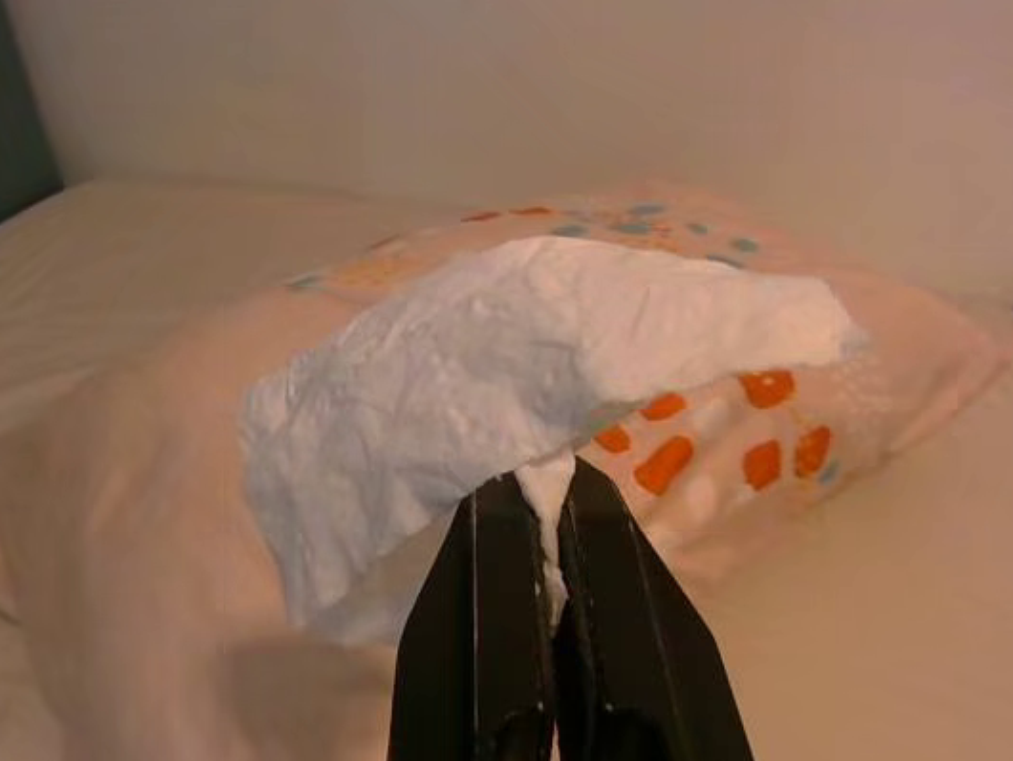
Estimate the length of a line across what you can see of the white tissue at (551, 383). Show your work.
True size ~ 8.7 cm
Opposite edges: (278, 561), (730, 268)
Apparent size = sqrt((730 - 278)**2 + (561 - 268)**2) = 539 px
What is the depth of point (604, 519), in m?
0.090
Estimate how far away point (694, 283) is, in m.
0.103
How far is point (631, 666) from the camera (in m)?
0.071
